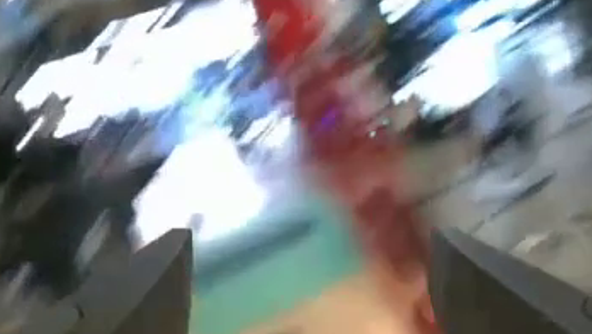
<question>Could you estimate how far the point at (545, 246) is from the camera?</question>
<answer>2.492m</answer>
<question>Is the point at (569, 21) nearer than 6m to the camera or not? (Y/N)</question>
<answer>Y</answer>
